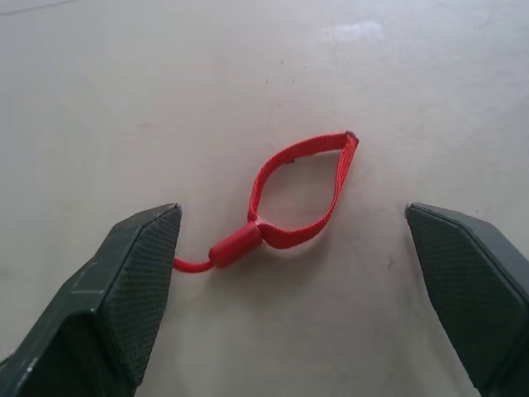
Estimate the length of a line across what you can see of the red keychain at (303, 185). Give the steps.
Actual size ≈ 6.2 cm
Edges: (227, 266), (352, 134)
Size in the image = √((352 - 227)² + (266 - 134)²) = 182 px
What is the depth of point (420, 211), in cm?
9.0
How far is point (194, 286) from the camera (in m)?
0.101
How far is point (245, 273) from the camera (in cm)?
10.2
